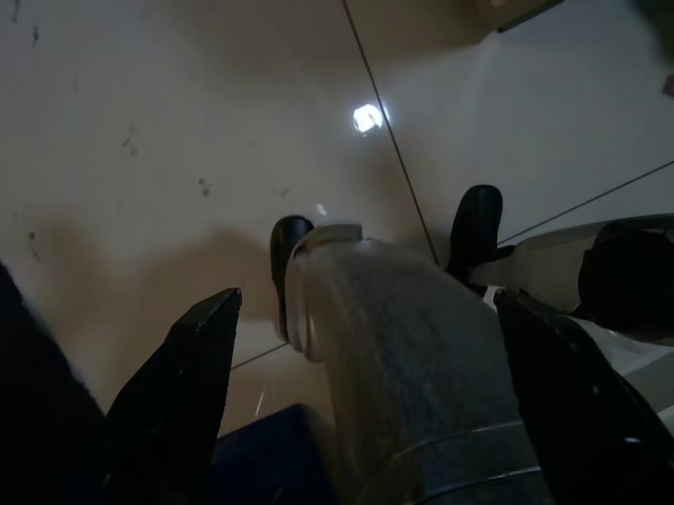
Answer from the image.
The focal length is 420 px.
| camera range to the point at x=627, y=388 (cm) | 7.2 |
| the point at x=553, y=294 depth estimate (cm) | 38.5 |
| the point at x=461, y=463-the point at x=427, y=89 closer to camera | point at x=461, y=463 |
| viewer distance to the point at x=99, y=269 (cm) | 53.7 |
| the point at x=422, y=475 or the point at x=377, y=91 farther away | point at x=377, y=91 |
| the point at x=427, y=89–the point at x=99, y=269 distance (cm) | 49.6 |
